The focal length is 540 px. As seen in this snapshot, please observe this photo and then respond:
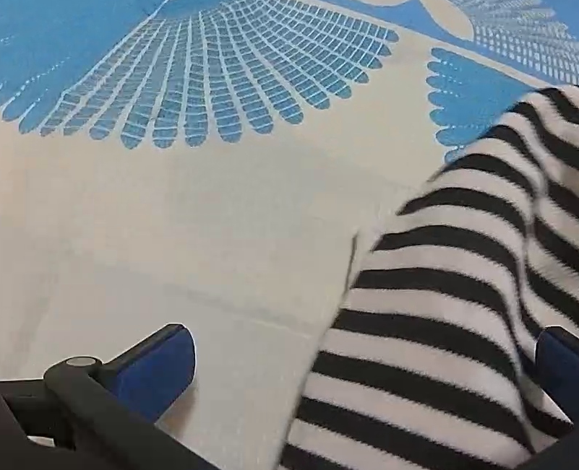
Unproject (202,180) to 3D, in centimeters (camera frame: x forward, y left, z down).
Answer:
(23.6, 3.9, -2.4)

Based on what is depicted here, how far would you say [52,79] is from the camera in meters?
0.258

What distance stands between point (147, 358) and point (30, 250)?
0.114 m

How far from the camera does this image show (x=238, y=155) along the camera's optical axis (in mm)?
246

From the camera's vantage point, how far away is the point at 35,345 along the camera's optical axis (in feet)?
0.613

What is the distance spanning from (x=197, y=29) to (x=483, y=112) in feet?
0.560

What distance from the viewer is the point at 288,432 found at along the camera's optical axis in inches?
7.08

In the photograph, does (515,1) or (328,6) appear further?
(515,1)

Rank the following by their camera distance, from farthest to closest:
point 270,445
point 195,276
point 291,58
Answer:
point 291,58 → point 195,276 → point 270,445

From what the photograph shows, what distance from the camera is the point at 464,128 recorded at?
27.5 cm

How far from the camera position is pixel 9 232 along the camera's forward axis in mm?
210

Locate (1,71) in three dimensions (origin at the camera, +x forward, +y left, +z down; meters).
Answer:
(0.258, 0.162, -0.086)

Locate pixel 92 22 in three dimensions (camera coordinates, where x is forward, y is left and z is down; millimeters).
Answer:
(286, 120, -121)

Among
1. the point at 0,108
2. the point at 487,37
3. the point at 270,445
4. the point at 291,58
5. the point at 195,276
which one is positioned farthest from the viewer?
the point at 487,37

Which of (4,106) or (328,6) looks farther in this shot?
(328,6)

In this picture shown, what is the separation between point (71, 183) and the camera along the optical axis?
22.7cm

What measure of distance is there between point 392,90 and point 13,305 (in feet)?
0.710

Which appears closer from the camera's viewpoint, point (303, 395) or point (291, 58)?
point (303, 395)

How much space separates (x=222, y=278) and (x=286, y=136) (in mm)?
81

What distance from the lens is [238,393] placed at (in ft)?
0.618

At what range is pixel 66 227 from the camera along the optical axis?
0.215m

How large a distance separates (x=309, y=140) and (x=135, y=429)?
196 mm
